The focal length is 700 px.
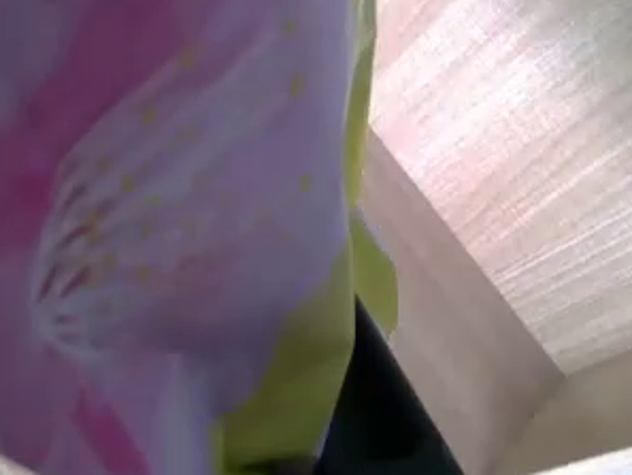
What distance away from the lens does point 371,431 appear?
0.286ft

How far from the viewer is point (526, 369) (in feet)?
1.728

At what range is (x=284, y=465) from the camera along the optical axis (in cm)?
8.3

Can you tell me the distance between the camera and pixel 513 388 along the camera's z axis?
1.683ft

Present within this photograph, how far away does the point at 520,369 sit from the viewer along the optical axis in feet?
1.713

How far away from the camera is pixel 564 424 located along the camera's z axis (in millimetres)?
493

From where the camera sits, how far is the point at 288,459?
0.273 feet

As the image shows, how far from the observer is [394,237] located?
50.2cm
